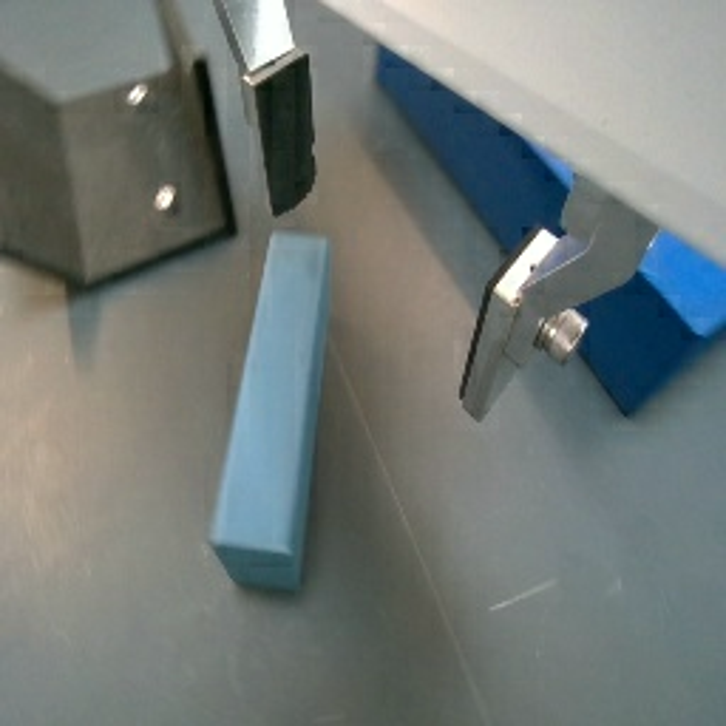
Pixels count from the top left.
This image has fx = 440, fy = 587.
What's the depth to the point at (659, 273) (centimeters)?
about 17.5 cm
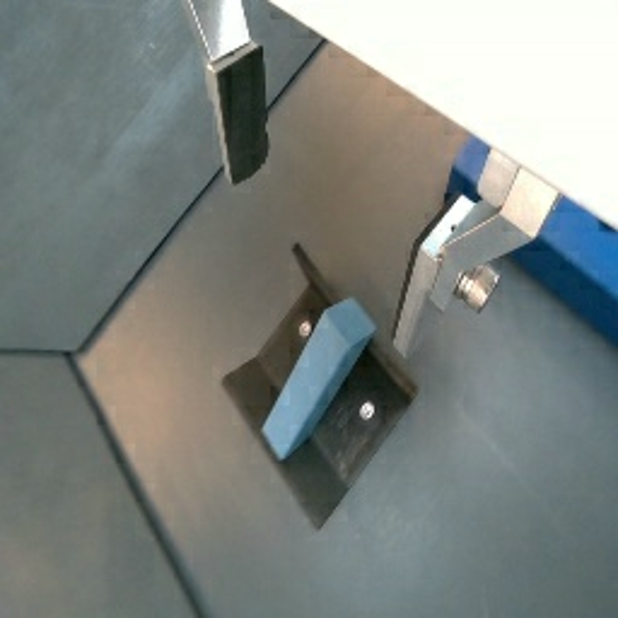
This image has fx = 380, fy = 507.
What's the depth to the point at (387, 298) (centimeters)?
about 33.9 cm
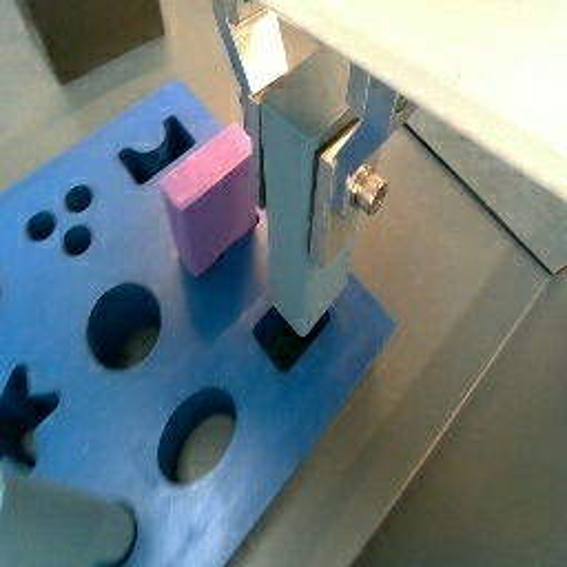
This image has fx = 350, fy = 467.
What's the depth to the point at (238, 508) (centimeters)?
about 17.1 cm
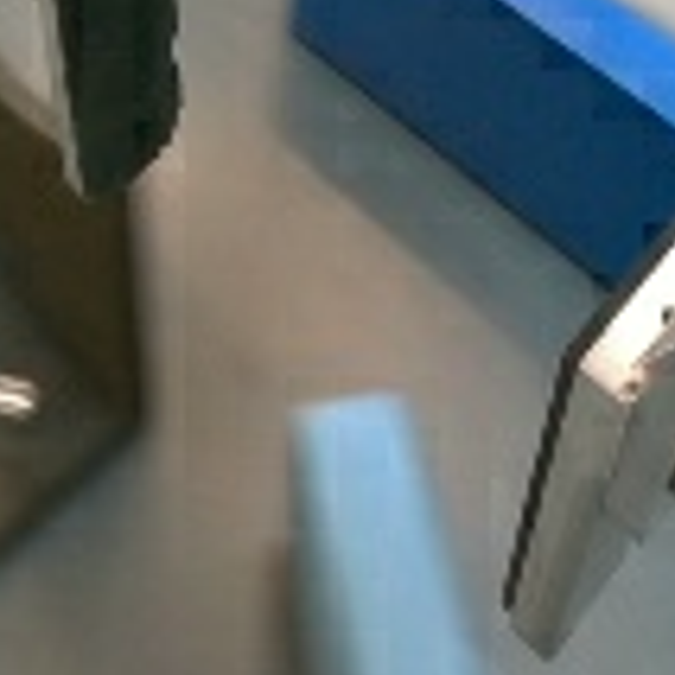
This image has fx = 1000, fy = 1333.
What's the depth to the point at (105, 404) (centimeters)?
about 26.9 cm
